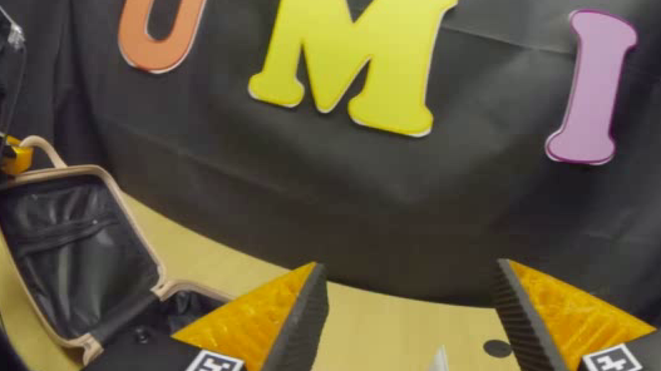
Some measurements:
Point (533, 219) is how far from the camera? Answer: 29.2 inches
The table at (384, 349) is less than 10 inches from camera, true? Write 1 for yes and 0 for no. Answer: 0
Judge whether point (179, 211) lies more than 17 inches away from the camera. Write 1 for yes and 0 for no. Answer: 1
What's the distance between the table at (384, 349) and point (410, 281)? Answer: 9.0 inches
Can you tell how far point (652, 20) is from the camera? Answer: 22.4 inches
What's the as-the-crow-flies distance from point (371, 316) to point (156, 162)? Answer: 24.3 inches
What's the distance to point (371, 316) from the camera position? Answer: 29.9 inches
